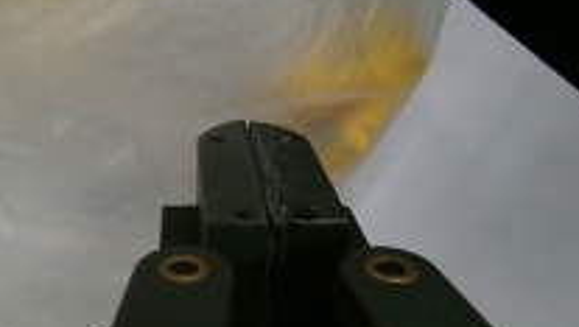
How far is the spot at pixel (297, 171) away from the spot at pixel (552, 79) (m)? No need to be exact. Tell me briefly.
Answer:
They're about 0.42 metres apart.
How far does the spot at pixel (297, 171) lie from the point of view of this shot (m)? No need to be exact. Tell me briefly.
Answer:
About 0.10 metres from the camera.
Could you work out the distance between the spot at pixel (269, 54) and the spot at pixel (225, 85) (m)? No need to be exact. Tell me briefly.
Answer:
~0.04 metres
